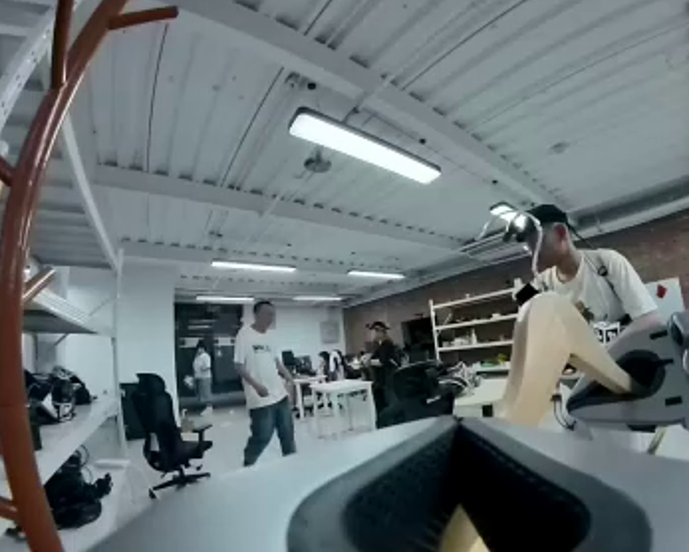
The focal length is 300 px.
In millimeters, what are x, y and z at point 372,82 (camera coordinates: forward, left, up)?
(1699, -100, 1187)

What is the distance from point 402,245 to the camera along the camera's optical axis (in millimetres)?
4652

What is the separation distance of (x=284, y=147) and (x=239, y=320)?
445.7cm

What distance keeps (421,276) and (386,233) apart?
57.10 inches

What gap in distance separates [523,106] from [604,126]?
885 mm

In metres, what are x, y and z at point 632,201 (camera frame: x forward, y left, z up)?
(2.958, -4.077, 1.183)

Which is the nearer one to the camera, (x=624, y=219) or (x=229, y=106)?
(x=229, y=106)

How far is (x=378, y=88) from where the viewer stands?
1.581m

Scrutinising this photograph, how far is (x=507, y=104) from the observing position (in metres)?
1.829

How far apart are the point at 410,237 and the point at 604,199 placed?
2940mm

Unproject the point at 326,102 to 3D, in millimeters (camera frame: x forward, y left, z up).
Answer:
(2000, 183, 1191)

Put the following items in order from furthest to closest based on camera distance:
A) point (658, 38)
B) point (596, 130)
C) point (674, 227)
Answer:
point (674, 227) > point (596, 130) > point (658, 38)

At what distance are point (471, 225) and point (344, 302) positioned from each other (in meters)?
2.777

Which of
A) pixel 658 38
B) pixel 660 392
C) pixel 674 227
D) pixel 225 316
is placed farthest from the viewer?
pixel 225 316

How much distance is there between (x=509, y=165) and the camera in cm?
255.2

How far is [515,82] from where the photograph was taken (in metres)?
1.616

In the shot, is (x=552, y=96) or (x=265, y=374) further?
(x=265, y=374)

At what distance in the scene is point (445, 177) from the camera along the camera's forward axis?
2912 millimetres

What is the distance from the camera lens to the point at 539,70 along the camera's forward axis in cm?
146.0

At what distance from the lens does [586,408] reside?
6.93 inches

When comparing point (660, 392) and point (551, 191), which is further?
point (551, 191)

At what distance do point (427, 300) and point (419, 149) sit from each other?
3.300 metres

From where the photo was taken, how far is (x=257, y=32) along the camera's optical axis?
4.372 feet
